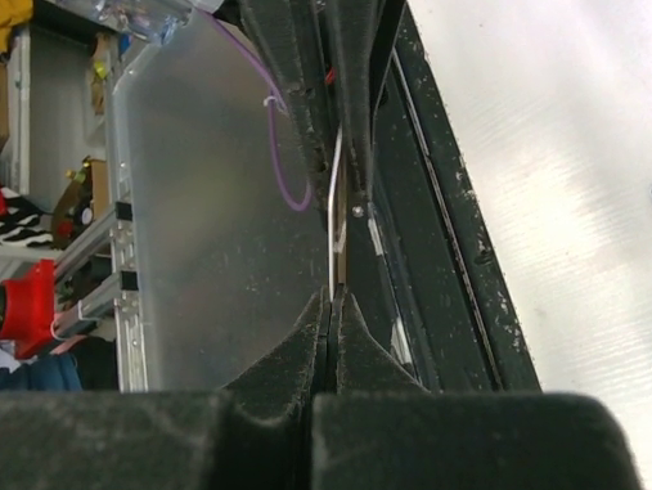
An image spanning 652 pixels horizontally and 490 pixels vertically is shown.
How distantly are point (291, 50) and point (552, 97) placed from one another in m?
0.29

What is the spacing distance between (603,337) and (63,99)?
103.25 inches

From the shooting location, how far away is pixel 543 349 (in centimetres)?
33.9

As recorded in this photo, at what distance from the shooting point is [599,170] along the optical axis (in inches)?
12.77

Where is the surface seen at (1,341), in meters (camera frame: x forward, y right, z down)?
(1.025, -0.636, 0.189)

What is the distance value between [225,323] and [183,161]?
25.4cm

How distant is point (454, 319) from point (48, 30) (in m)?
2.69

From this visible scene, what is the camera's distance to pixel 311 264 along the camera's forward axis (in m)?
0.51

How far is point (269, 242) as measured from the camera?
56.1 cm

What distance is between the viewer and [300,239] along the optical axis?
525mm

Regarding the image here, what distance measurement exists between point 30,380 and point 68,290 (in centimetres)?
22.8

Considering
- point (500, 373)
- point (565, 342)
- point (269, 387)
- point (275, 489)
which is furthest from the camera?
point (500, 373)

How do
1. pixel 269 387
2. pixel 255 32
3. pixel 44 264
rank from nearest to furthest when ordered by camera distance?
pixel 269 387
pixel 255 32
pixel 44 264

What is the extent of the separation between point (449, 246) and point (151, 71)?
0.64m

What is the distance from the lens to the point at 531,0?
0.37 meters

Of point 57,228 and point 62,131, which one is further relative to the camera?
point 62,131

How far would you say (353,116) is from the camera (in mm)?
131

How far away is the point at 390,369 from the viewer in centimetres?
8.7

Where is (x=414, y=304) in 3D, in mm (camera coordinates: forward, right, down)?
(417, 74, 49)

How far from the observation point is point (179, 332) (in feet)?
2.21

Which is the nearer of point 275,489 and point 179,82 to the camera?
point 275,489

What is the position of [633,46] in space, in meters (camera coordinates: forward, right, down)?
(0.316, 0.203, -0.131)

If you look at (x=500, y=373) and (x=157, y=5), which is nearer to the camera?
(x=500, y=373)
